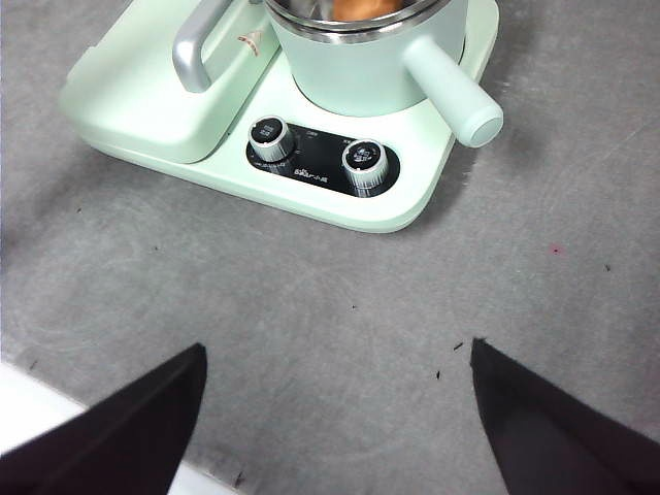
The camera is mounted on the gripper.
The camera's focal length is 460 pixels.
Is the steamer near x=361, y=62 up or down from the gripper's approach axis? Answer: Up.
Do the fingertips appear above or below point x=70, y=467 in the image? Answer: Above.
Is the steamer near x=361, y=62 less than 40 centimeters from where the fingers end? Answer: Yes.
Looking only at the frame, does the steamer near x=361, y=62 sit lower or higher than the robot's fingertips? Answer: Higher.
